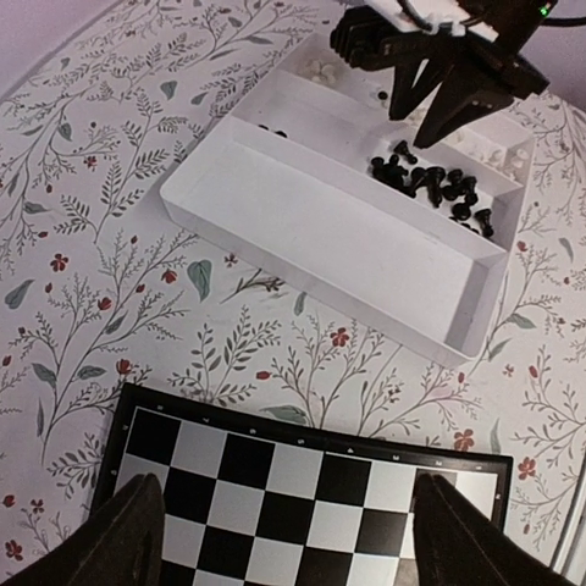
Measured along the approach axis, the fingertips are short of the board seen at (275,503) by 95mm.
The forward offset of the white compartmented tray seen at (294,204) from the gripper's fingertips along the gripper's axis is 276mm.
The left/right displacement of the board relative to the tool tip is 8mm to the left.
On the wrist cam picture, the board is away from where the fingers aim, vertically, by 139mm down.
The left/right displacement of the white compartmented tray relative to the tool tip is 5mm to the right.
